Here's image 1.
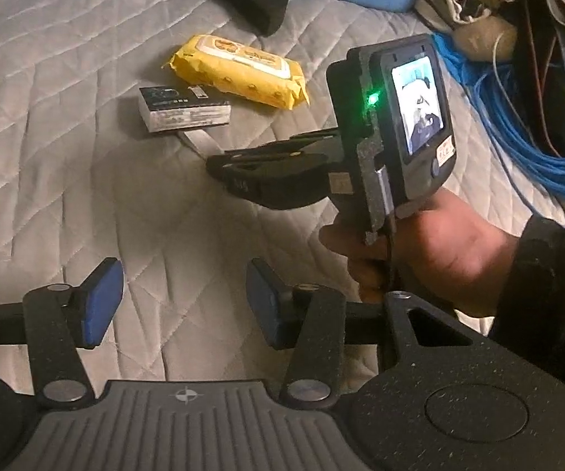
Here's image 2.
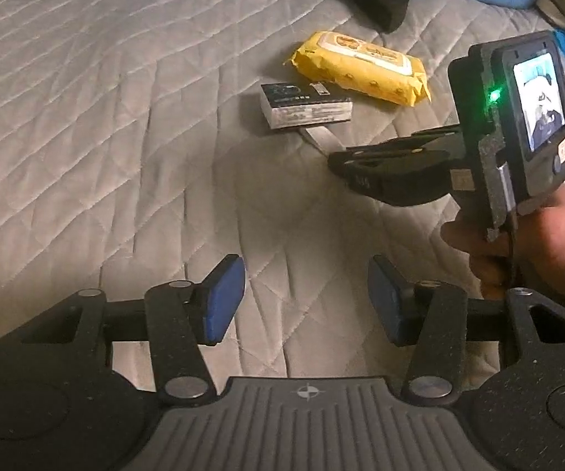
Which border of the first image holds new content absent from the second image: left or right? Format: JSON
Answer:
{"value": "right"}
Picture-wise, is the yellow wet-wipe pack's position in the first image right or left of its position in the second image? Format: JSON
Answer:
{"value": "left"}
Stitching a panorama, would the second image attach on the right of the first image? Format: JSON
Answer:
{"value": "no"}
